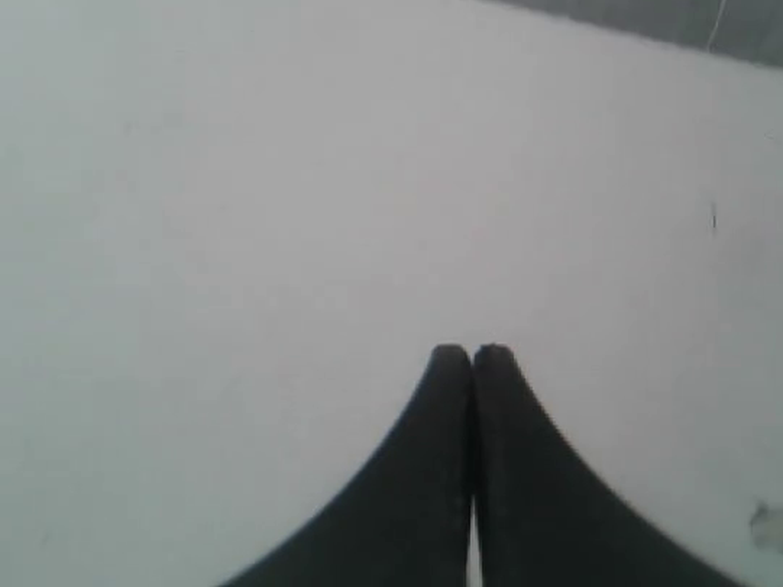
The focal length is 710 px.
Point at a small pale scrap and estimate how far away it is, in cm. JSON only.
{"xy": [770, 525], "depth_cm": 30.1}
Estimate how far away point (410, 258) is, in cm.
39.1
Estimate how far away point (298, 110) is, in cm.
48.3
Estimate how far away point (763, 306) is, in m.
0.400
